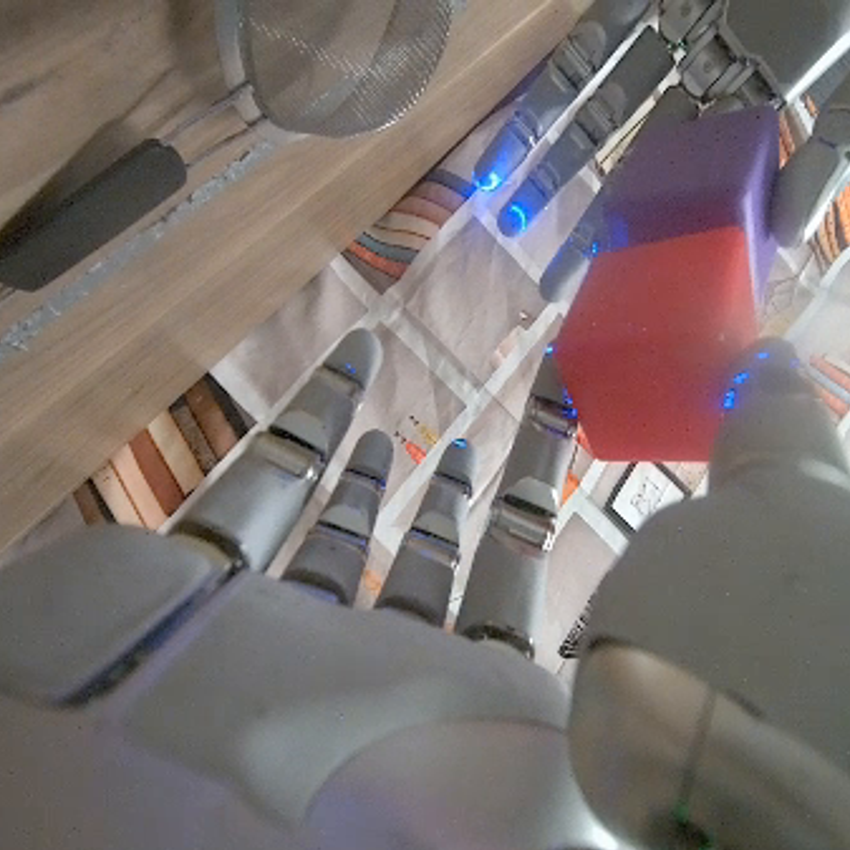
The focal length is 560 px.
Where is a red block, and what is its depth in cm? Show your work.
Location: (659, 329)
Endpoints: (556, 355), (752, 341)
Size in the image = √((752 - 556)² + (355 - 341)²) = 196 px
Physical size ≈ 4.3 cm
Depth = focal length · physical size / size in the image = 560 · 4.3 / 196 = 12.3 cm
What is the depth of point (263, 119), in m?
0.253
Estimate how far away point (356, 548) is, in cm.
14.7
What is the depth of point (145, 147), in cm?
23.3
